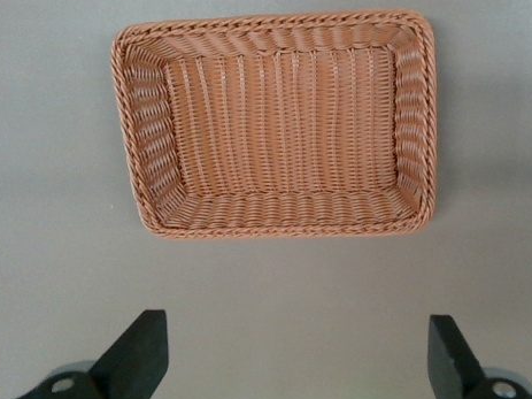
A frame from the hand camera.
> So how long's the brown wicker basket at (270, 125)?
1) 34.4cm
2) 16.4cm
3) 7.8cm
1) 34.4cm
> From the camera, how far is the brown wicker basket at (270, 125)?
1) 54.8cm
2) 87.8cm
1) 54.8cm
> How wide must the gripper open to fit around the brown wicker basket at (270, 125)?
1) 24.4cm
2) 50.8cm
1) 24.4cm
